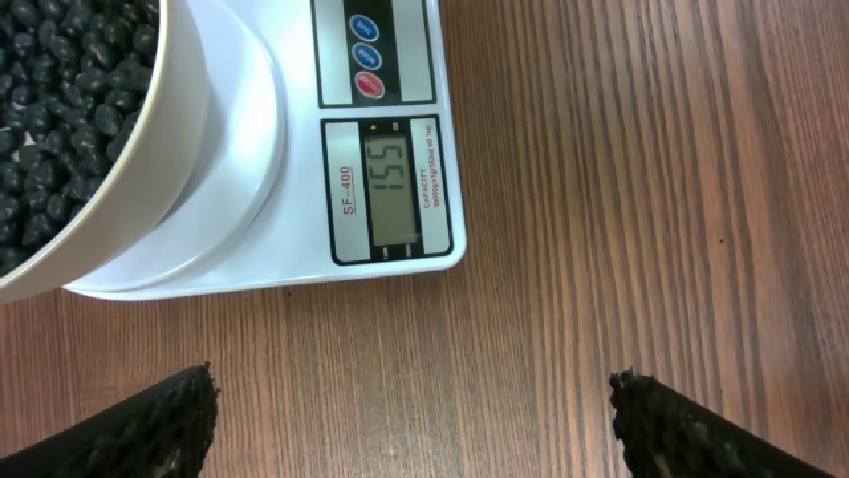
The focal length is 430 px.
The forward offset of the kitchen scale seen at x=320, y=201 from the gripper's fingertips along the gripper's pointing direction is 11 cm.
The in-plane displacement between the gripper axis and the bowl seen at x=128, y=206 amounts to 9 cm left and 3 cm up.
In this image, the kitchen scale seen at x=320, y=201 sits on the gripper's left.
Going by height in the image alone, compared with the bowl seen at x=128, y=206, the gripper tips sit lower.
